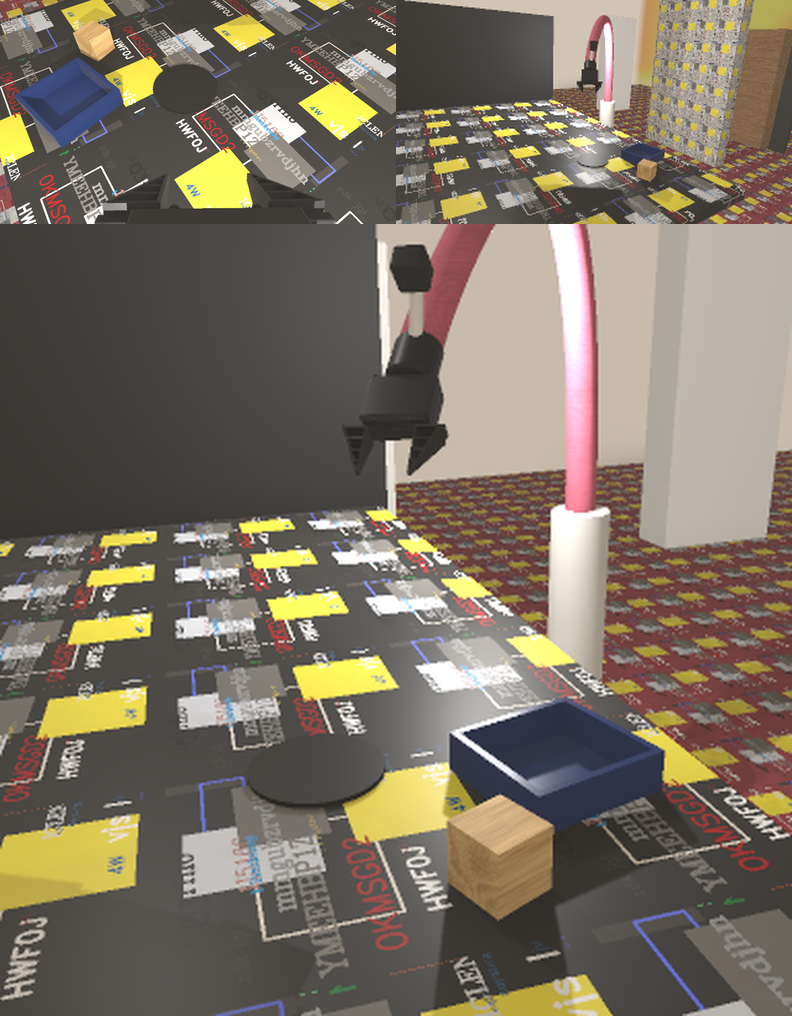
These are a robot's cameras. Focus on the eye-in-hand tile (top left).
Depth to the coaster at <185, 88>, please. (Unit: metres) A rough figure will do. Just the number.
0.44

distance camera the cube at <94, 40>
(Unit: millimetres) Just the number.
454

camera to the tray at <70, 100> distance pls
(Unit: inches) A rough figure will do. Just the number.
17

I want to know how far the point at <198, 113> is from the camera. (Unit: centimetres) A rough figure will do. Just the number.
42

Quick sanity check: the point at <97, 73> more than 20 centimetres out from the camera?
Yes.

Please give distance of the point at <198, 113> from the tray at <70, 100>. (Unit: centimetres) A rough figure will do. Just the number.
19

